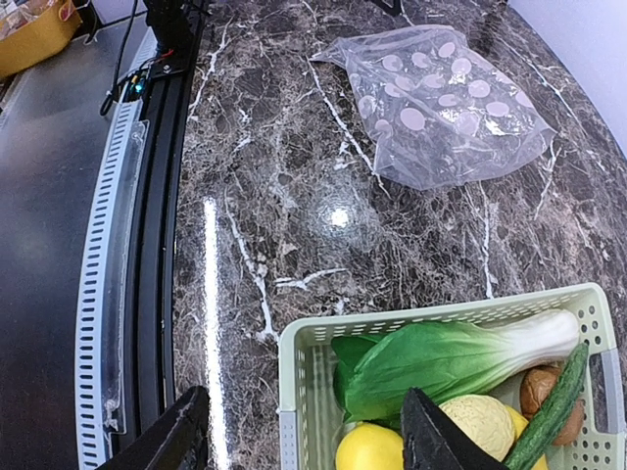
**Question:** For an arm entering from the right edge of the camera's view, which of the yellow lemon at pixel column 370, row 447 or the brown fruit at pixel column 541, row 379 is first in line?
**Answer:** the brown fruit

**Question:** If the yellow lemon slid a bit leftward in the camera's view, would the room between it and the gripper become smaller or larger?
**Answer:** smaller

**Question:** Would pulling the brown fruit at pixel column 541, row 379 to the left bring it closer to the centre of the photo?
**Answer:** yes

